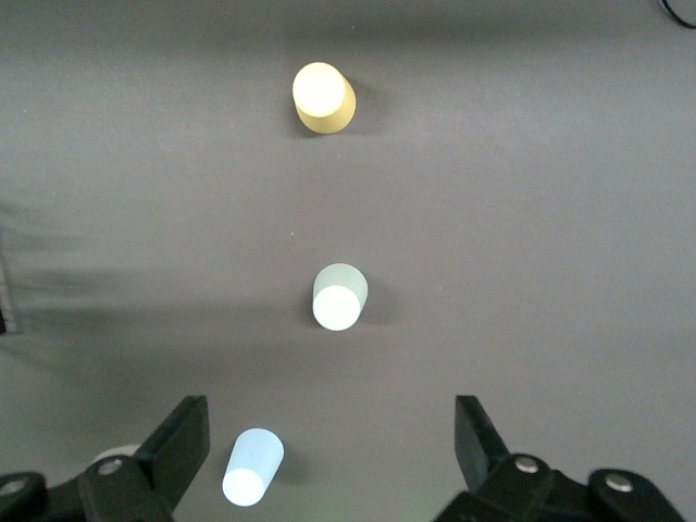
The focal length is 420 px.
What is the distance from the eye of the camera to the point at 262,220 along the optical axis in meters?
0.568

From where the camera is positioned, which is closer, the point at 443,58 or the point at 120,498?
the point at 120,498

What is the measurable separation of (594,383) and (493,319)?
178 millimetres

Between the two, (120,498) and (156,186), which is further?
(156,186)

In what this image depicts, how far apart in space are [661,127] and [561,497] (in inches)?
23.41

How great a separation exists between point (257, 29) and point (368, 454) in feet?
1.991

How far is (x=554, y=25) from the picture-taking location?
51.0cm

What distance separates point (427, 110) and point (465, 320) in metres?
0.285

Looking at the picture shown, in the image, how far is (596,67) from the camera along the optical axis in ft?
1.696

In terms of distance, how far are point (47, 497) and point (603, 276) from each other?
62.6 centimetres

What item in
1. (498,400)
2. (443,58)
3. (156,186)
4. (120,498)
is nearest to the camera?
(120,498)

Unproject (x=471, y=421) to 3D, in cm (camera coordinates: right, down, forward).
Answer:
(3.7, 4.9, 12.9)

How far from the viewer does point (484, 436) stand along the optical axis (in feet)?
0.393

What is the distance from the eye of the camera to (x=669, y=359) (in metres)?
0.586

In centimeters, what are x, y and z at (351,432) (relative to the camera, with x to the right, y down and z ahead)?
(0.1, 25.3, 62.5)

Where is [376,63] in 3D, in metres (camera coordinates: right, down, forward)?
(0.032, -0.249, 0.525)

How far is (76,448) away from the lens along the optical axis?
0.645 meters

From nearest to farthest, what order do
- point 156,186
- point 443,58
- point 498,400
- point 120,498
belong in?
1. point 120,498
2. point 443,58
3. point 156,186
4. point 498,400

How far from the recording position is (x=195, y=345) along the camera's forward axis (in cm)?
60.6

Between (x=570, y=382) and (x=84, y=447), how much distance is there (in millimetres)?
737

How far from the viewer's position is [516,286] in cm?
57.3

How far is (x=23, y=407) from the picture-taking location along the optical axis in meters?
0.635

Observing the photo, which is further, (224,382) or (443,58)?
(224,382)
